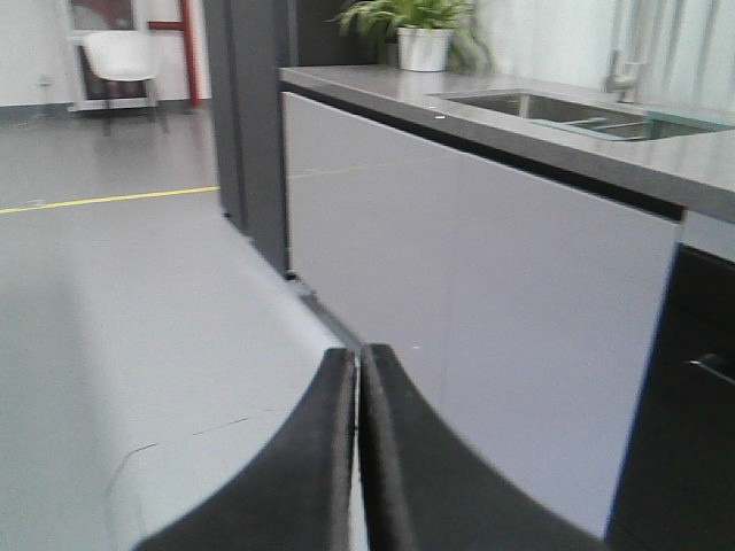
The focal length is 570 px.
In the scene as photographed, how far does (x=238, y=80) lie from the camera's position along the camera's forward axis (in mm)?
2353

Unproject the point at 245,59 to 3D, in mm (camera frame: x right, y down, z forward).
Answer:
(-420, -751, 2234)

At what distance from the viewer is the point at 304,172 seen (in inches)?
74.28

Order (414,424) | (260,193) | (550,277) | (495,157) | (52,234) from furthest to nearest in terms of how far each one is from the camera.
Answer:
(52,234)
(260,193)
(495,157)
(550,277)
(414,424)

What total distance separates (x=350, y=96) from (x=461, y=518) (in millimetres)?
1545

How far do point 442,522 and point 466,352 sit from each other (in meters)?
1.244

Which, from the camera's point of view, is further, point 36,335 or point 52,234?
point 52,234

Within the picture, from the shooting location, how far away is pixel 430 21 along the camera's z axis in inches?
72.24

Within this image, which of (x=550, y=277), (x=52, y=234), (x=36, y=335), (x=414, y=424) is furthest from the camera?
(x=52, y=234)

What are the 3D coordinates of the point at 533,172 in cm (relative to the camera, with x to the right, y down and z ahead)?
(32.3, -14.0, 101.7)

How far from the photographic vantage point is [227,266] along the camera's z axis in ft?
7.902

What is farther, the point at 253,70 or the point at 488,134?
the point at 253,70

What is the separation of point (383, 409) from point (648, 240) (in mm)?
853

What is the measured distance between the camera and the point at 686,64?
1.376m

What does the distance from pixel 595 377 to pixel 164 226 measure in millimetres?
2308

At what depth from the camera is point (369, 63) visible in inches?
83.52

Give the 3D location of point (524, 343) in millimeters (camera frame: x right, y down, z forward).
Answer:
(330, 179, 1097)

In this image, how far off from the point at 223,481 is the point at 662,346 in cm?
97.2

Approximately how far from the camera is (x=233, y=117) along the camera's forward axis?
97.86 inches

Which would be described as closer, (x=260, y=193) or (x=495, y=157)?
(x=495, y=157)

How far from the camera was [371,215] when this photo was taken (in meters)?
1.540

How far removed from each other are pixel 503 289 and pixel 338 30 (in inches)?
51.00

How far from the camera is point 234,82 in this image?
2386 mm
